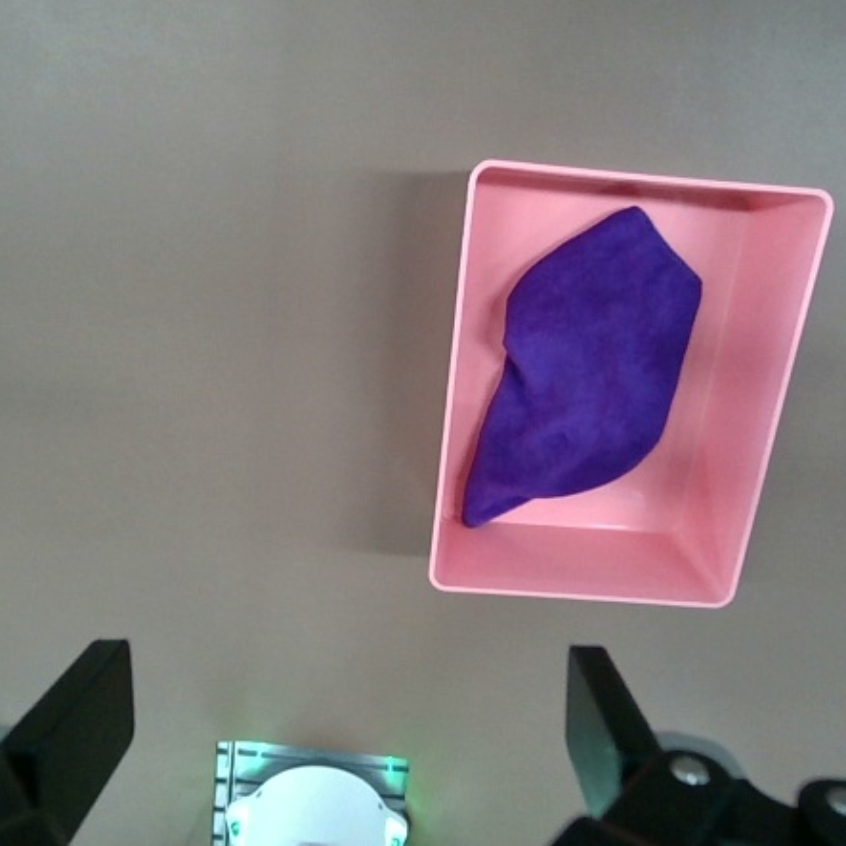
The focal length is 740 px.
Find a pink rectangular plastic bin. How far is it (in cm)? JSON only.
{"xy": [657, 535], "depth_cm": 66.2}
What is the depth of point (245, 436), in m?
0.64
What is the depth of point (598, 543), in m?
0.65
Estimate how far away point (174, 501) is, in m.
0.66
